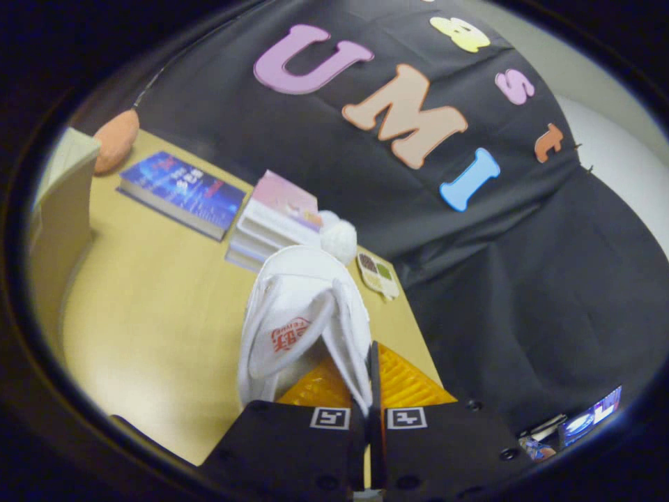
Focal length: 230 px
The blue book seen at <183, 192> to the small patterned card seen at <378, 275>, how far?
0.594 m
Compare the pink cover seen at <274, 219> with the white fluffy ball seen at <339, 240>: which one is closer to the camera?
The pink cover
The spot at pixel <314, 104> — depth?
0.567 m
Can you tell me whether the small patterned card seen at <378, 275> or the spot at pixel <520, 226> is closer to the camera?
The small patterned card seen at <378, 275>
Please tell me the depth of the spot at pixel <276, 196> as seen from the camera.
0.483 m
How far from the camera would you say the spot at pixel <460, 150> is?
0.693 m
